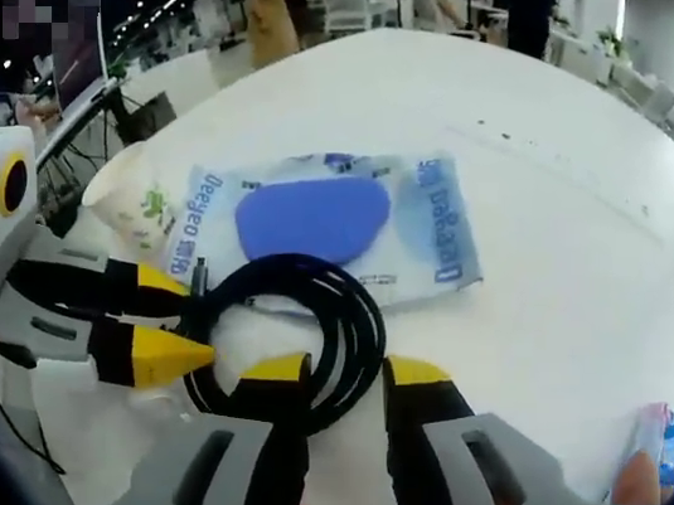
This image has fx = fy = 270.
At what distance from the camera does pixel (241, 91) appear? Report lengths in meters. -> Pixel (241, 91) sits 0.401 m from the camera.
How far back from pixel (207, 389) is pixel (160, 105) along the optical axis? Report lengths in meters. -> The distance from the camera to pixel (160, 105) minus the distance to pixel (207, 389) comes out to 1.123 m.
quick check: pixel (223, 183) or pixel (340, 215) closer to cam? -> Between pixel (223, 183) and pixel (340, 215), the one closer to the camera is pixel (340, 215).
How far away does pixel (192, 362) sit from the point where this was shot? Report lengths in meters. -> The camera's distance to pixel (192, 362) comes out to 0.114 m.
In three-dimensional space, how far apart are pixel (233, 311) and pixel (223, 183)? Report lengths in meters. -> A straight line from pixel (233, 311) to pixel (223, 183) would be 0.112 m long.
How far does pixel (233, 311) lie from the point of view of this shot? Report lengths in meters. -> Pixel (233, 311) is at a depth of 0.157 m.
